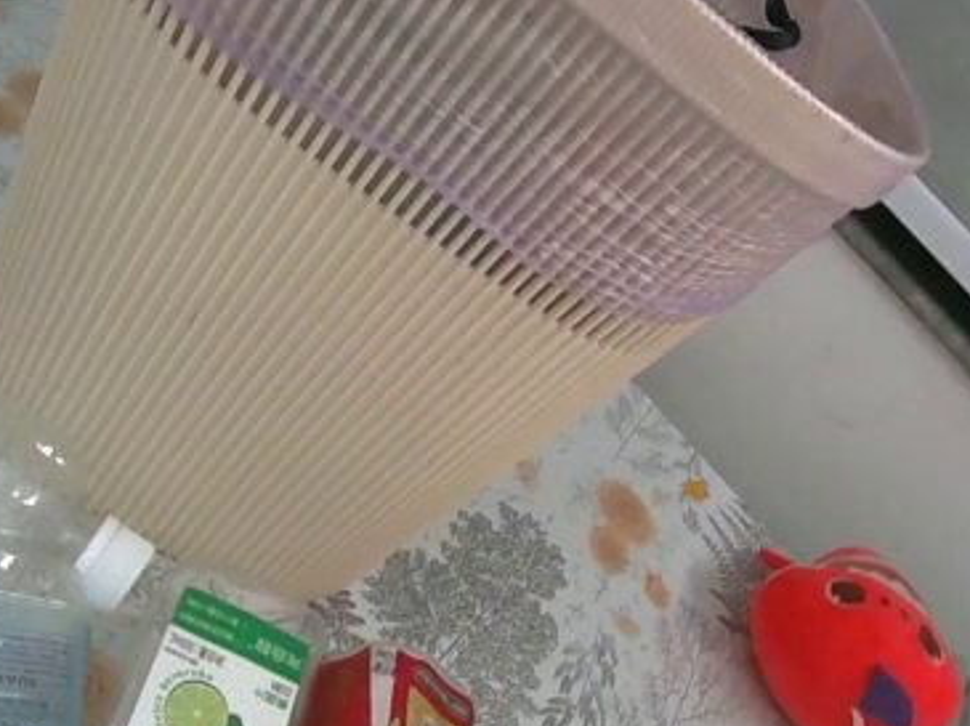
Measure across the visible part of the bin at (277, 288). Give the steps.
Real span ≈ 20.8 cm
Edges: (56, 41), (674, 344)
Span in pixels = √((674 − 56)² + (344 − 41)²) = 688 px
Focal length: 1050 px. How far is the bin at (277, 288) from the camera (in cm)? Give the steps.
Distance = focal length × real span / span in pixels = 1050 × 20.8 / 688 = 31.7 cm
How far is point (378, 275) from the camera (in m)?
0.30
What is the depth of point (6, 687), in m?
0.30
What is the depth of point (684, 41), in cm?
23.3
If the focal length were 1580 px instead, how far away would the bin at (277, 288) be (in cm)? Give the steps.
Distance = focal length × real span / span in pixels = 1580 × 20.8 / 688 = 47.8 cm
